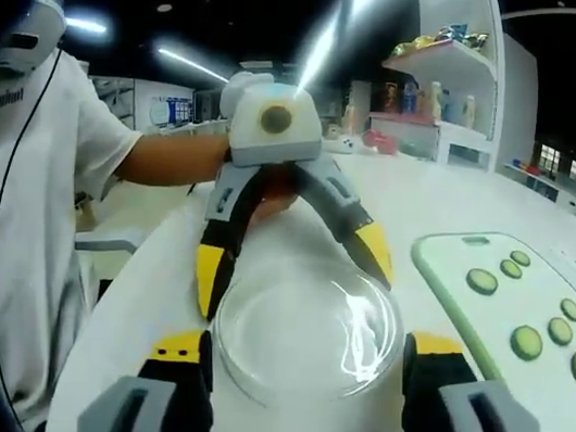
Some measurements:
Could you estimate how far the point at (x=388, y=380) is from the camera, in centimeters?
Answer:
I'd say 8.8 cm.
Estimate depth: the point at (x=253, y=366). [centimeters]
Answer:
Roughly 10.3 cm from the viewpoint.
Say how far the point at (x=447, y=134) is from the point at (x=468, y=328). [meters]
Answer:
It comes to 0.840 m.
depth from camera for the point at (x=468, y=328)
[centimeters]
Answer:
I'd say 10.3 cm.
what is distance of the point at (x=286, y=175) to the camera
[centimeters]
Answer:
I'd estimate 20.6 cm.
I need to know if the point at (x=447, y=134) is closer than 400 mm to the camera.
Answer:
no
